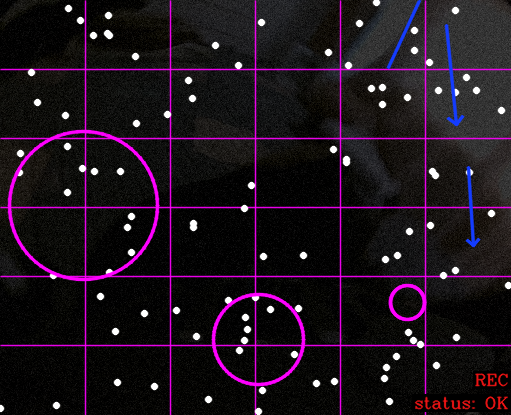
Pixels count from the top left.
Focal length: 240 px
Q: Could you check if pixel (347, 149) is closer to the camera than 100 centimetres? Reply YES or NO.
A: YES.
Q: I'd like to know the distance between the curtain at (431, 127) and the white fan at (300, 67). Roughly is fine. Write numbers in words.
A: One hundred three centimetres.
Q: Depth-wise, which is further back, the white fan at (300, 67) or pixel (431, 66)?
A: The white fan at (300, 67).
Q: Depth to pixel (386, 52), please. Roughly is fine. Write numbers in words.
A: One hundred twenty-three centimetres.
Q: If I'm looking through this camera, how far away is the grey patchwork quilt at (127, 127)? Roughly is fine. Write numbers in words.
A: Forty-five centimetres.
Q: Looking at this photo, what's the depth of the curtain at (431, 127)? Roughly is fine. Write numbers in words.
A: One hundred eighteen centimetres.
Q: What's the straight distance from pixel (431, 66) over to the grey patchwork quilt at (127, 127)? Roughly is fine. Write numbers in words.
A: One hundred seventy-two centimetres.
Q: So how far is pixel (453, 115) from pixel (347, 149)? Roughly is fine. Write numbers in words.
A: One hundred eight centimetres.
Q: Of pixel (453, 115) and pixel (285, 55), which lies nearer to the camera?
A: Pixel (453, 115).
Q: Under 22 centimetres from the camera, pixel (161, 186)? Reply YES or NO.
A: NO.
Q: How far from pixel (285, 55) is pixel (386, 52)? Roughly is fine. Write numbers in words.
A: Seventy-three centimetres.
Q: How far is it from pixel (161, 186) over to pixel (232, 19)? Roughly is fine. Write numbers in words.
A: One hundred forty-one centimetres.
